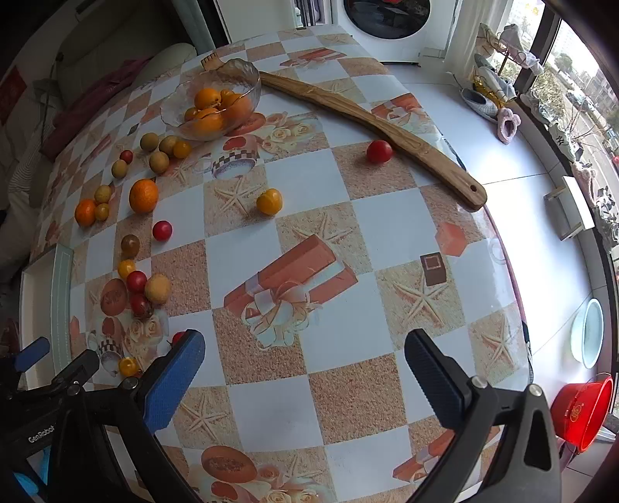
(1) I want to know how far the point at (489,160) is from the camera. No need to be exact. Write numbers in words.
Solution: seven hundred ninety-seven millimetres
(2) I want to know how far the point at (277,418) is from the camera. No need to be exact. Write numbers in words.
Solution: one hundred fifty-three millimetres
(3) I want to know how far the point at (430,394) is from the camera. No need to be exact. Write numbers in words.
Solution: seventy-six millimetres
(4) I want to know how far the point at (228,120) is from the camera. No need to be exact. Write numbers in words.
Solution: two hundred one millimetres
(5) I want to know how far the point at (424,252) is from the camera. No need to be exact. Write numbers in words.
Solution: one hundred seventy-four millimetres
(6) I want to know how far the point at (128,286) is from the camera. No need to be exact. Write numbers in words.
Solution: one hundred seventy-seven millimetres
